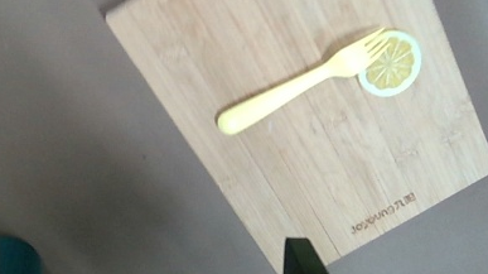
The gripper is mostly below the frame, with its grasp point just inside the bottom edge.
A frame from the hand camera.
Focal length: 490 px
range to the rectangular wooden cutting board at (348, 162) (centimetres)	45.0
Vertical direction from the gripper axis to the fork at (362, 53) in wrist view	up
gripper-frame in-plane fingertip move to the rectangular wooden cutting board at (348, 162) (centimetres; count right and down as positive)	17.3, 4.0
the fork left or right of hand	right
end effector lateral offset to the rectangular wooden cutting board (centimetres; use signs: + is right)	17.3
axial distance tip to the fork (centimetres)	24.4
